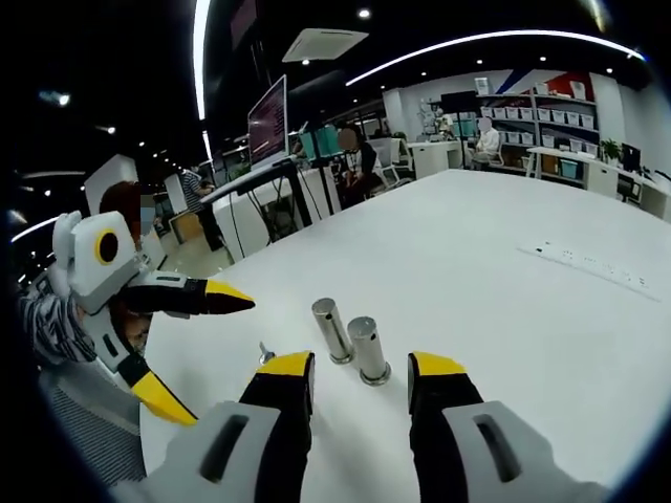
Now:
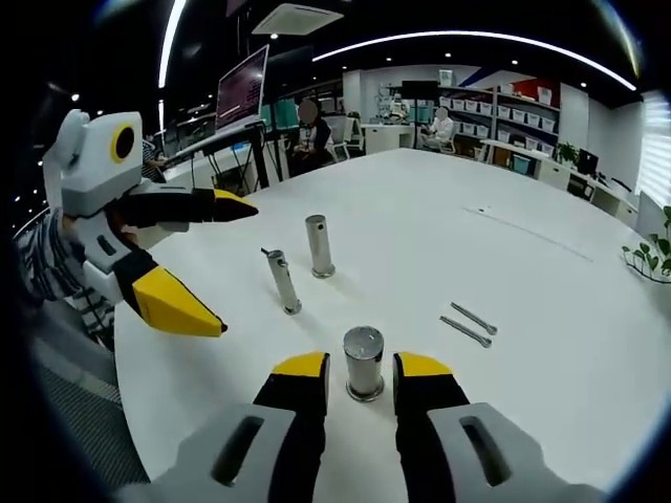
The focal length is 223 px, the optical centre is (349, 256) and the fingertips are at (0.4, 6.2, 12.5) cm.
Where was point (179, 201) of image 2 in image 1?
[173, 295]
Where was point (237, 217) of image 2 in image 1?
[234, 310]
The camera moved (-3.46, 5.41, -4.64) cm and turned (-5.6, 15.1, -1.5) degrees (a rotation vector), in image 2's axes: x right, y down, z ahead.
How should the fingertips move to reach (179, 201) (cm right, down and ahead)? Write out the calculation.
Match in image 1: (173, 295)
Lens distortion: too large to triangulate
Depth by eye ≈ 14.6 cm
Right of the camera ≈ -14.6 cm
Down from the camera ≈ -4.7 cm
From the fingertips = (right, down, depth) - fingertips = (-14.6, -4.7, 14.6) - (0.4, 6.2, 12.5) = (-15.0, -10.9, 2.1) cm
Between the fingers? no
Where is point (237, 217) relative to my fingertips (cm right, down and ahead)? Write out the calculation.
Match in image 1: (234, 310)
Lens distortion: large, but it has little effect on this depth
Corrected for the turn = (234, 310) rotated by (5.6, -15.1, 1.5) degrees = (148, 291)
Parallax in x = 148 - 237 = -89 px
Pixels from centre = 148 - 349 = -201 px
Depth = (focal length · move right - pixels from centre · move ahead) / parallax = (223 · (-3.46) - (-201) · (-4.64)) / (-89) = (-771.58 - 932.64) / (-89) = -1704.22 / (-89) = 19.1 cm
Right of the camera ≈ -10.7 cm
Down from the camera ≈ -3.7 cm
From the fingertips = (right, down, depth) - fingertips = (-10.7, -3.7, 19.1) - (0.4, 6.2, 12.5) = (-11.1, -9.9, 6.6) cm
Between the fingers? no
